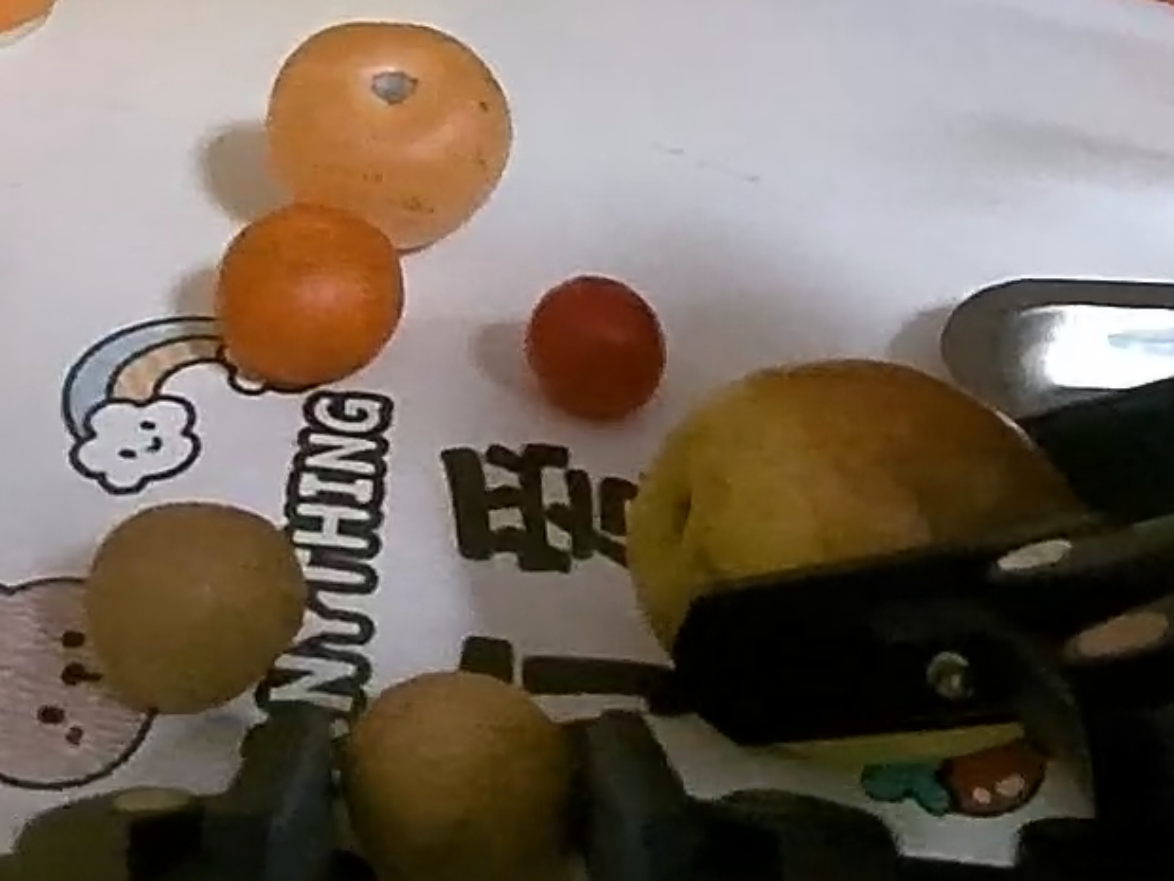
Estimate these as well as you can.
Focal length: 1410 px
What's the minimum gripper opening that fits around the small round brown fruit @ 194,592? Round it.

About 0.03 m.

